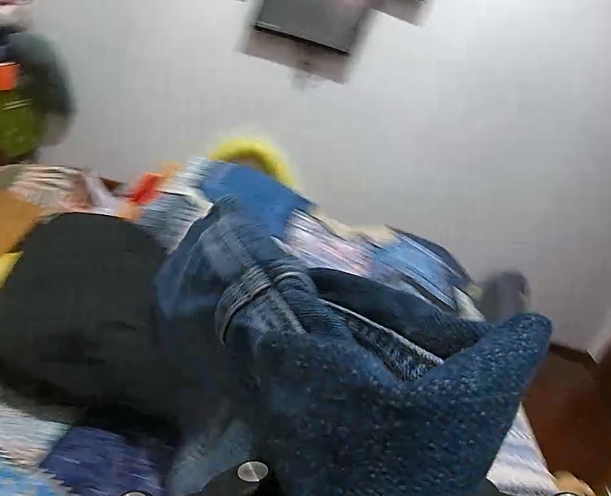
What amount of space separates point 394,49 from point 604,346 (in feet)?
6.34

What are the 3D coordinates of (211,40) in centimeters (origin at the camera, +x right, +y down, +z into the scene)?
(-37.3, -79.6, 133.1)

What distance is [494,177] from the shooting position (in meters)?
1.50

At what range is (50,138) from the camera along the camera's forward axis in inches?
58.13

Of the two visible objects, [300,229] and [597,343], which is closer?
[300,229]

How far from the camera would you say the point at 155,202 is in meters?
0.62

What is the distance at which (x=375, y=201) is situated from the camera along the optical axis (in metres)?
1.58

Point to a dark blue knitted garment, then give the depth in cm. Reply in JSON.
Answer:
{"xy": [390, 417], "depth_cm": 5.8}

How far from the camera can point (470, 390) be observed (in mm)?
57

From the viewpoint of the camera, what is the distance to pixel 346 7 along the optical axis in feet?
3.96

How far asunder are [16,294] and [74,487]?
0.20 metres

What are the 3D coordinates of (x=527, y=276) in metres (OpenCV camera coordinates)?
(1.056, 0.113, 1.674)

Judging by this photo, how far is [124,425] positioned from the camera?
0.34 m

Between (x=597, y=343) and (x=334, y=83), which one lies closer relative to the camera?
(x=334, y=83)

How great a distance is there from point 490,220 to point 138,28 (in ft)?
5.50

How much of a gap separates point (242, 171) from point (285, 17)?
799mm

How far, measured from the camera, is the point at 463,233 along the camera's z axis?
1.61 meters

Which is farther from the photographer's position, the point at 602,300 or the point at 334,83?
the point at 602,300
